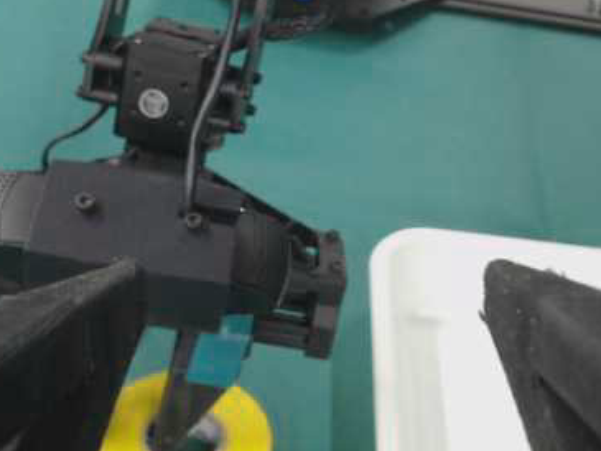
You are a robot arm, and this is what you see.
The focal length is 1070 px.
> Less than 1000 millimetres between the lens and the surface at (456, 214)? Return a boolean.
true
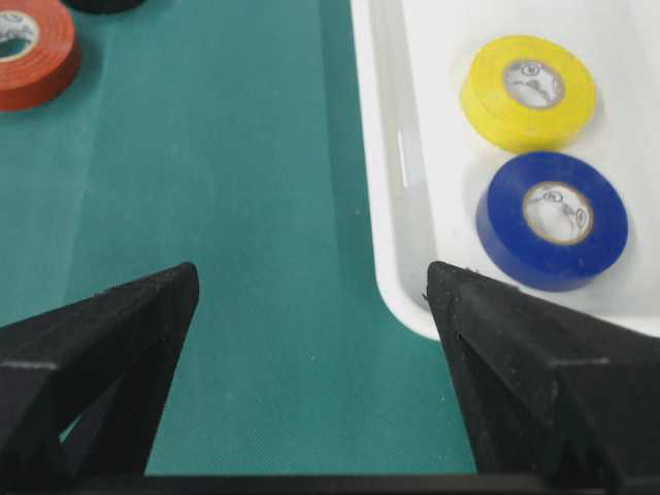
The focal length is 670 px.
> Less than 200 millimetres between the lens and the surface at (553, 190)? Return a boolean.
false
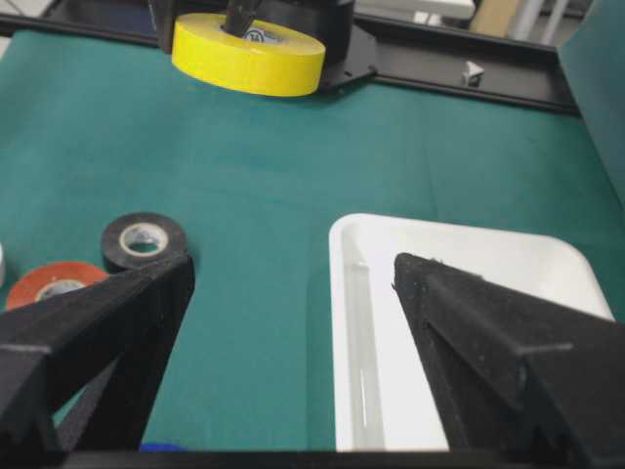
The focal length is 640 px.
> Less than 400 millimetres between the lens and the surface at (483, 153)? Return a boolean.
false
